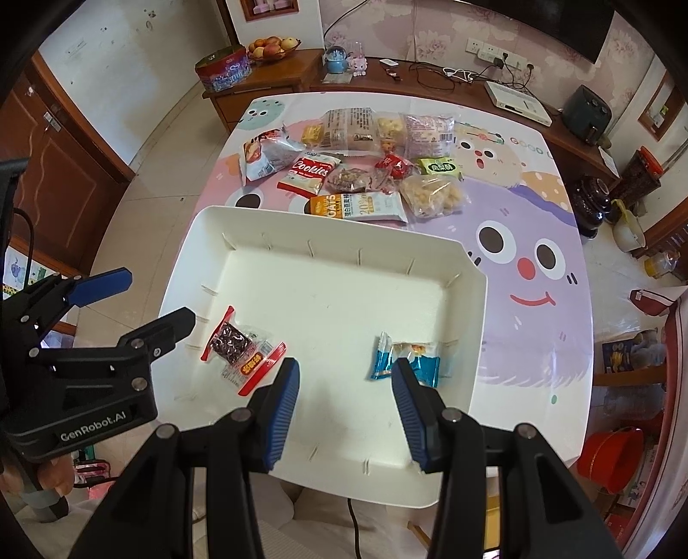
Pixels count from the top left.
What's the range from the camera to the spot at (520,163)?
14.2 inches
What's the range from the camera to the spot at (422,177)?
12.7 inches
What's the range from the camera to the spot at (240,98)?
34.3 inches
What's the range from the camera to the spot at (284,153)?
13.3 inches
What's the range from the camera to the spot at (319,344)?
11.7 inches
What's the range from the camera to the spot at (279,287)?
12.5 inches
